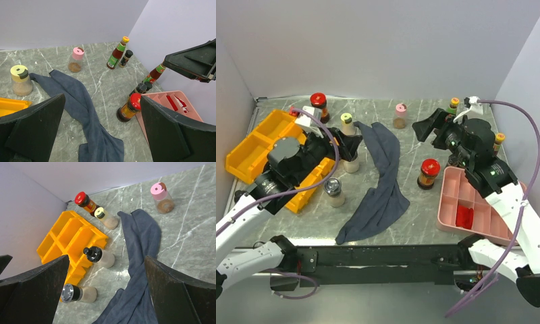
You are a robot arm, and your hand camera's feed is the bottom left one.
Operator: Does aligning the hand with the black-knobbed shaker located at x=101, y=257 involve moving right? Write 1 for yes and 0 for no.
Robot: 0
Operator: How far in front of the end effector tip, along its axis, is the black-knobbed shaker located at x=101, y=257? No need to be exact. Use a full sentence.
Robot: Along the gripper's pointing direction, the black-knobbed shaker located at x=101, y=257 lies ahead of the fingertips by 0.18 meters.
